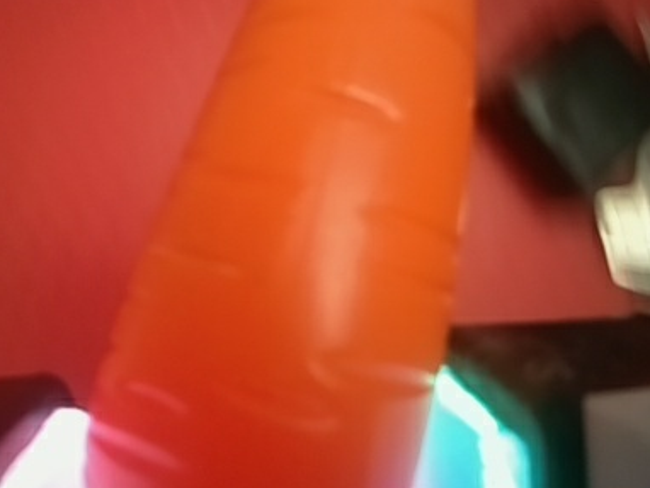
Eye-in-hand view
Q1. Depth to pixel (x=577, y=293), please. Reply in plain English.
A1. I'd estimate 19.2 cm.

Q2. i need the depth for pixel (x=67, y=141)
Reply in plain English.
A2. Approximately 16.6 cm.

Q3. is pixel (x=647, y=257) more distant from the lens than pixel (x=67, y=109)
Answer yes or no.
A3. Yes

Q4. Find the distance between pixel (x=592, y=33) and the camera. Reply in plain English.
A4. Estimated at 17.3 cm.

Q5. How far is pixel (x=613, y=84) from me, looking through this camera? Reply in plain English.
A5. Maybe 17.4 cm.

Q6. Please give distance of pixel (x=67, y=141) from pixel (x=613, y=84). Reply in plain English.
A6. It comes to 16.9 cm.

